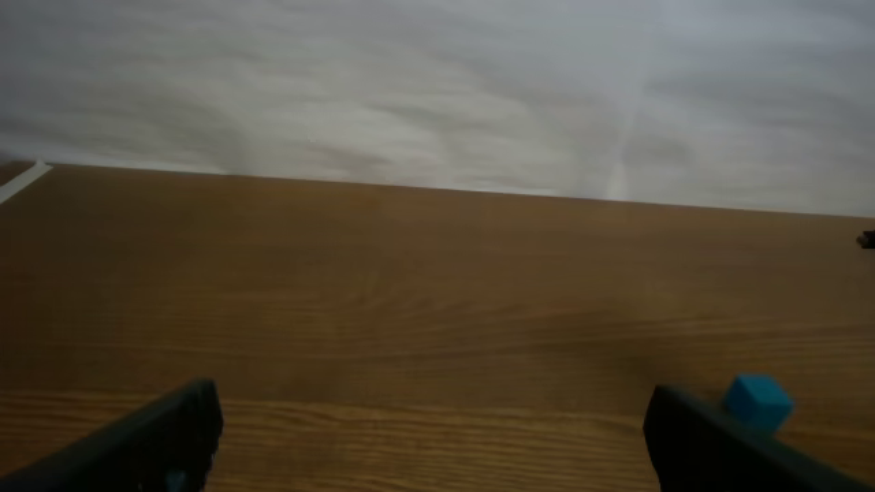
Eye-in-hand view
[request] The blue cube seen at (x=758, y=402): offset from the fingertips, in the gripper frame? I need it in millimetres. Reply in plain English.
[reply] You'd move 214 millimetres to the right, 153 millimetres down and 163 millimetres forward.
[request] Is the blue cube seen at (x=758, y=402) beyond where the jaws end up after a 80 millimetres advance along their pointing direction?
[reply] yes
